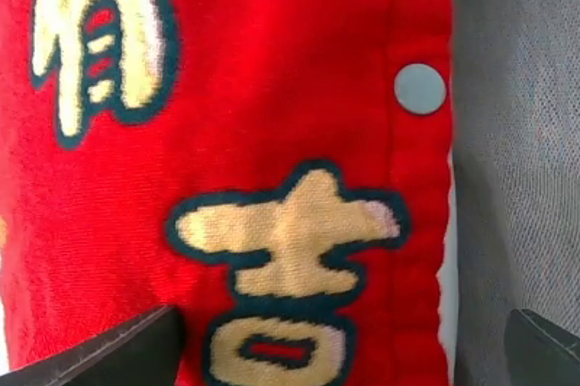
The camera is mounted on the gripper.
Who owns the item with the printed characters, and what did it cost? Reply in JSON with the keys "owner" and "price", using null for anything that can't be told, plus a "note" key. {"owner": null, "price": null, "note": "The photo doesn't show who owns it or what it cost."}
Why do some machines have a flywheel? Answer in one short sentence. A flywheel stores rotational energy and helps keep the machine's speed steady.
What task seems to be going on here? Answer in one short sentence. The gripper seems to be reaching for or handling a piece of fabric, though the exact task isn't clear.
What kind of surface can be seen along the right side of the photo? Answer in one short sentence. It is a grey surface that looks like woven fabric.
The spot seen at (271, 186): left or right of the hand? left
